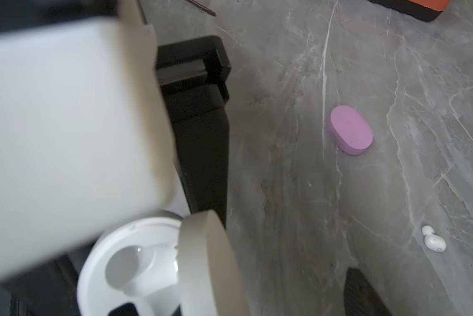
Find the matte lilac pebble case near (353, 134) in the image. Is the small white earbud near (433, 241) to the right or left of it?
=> right
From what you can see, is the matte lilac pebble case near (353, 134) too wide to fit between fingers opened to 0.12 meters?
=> no
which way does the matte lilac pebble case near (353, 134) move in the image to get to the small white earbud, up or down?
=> down
